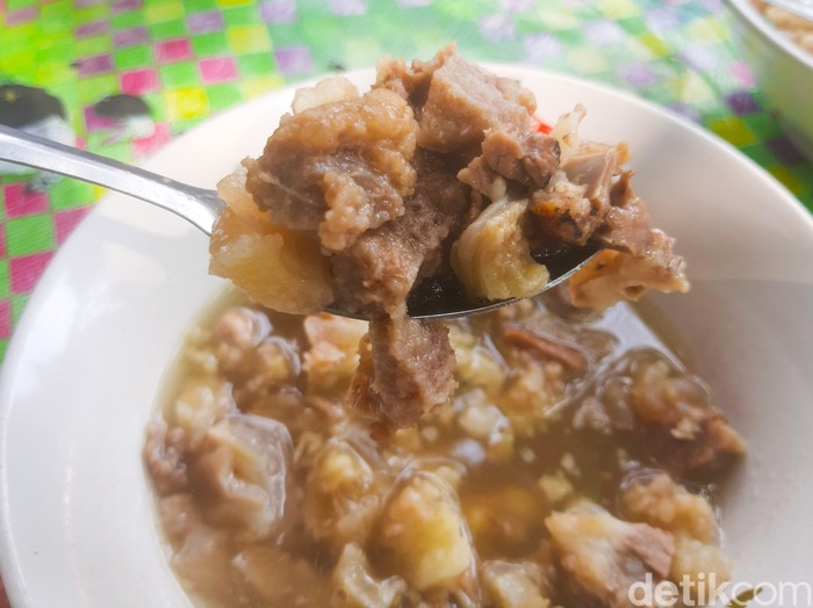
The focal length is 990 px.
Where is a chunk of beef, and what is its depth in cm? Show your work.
Position in the image: (338, 167)
Edge pixels: (263, 208), (416, 124)
Size in pixels = sqrt((416 - 263)^2 + (208 - 124)^2) = 175 px
Real size: about 2.9 cm
Distance from the camera = focal length * real size / size in pixels = 990 * 2.9 / 175 = 16.4 cm
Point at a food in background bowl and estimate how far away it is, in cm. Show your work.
Position in the image: (443, 487)
Edge pixels: (150, 469), (740, 450)
Size in pixels = sqrt((740 - 150)^2 + (469 - 450)^2) = 590 px
Real size: about 12.3 cm
Distance from the camera = focal length * real size / size in pixels = 990 * 12.3 / 590 = 20.6 cm
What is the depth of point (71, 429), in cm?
18.4
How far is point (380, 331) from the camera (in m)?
0.172
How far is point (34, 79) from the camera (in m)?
0.267
